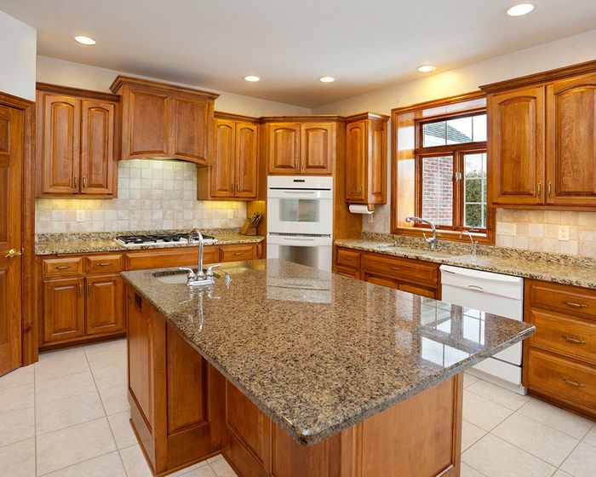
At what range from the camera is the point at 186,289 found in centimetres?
202

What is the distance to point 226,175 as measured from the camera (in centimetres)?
453

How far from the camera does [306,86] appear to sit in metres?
4.54

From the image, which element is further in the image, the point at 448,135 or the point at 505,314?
the point at 448,135

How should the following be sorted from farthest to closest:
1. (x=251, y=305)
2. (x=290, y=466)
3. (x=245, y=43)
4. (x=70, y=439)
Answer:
(x=245, y=43), (x=70, y=439), (x=251, y=305), (x=290, y=466)

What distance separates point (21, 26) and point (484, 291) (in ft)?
13.1

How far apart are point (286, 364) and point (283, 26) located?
107 inches

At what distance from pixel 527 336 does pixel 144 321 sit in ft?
5.46

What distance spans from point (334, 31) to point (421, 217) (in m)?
2.19

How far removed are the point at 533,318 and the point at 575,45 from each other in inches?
82.6

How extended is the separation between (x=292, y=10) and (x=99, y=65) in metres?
2.20

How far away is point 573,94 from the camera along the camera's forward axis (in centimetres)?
273

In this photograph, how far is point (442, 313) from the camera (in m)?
1.64

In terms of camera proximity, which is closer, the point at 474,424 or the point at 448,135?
the point at 474,424

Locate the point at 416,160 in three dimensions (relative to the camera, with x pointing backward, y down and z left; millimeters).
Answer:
(-4430, -864, -1317)

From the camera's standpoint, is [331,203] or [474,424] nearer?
[474,424]

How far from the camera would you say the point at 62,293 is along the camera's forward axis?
344 centimetres

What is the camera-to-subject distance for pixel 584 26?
2.89 m

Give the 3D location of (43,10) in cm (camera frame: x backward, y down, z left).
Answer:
(-280, -160, 178)

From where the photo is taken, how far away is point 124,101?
374cm

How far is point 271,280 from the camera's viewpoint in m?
2.28

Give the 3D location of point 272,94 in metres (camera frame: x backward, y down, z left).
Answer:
(-4.86, -1.76, 0.31)

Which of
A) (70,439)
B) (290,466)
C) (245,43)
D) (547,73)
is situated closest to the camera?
(290,466)
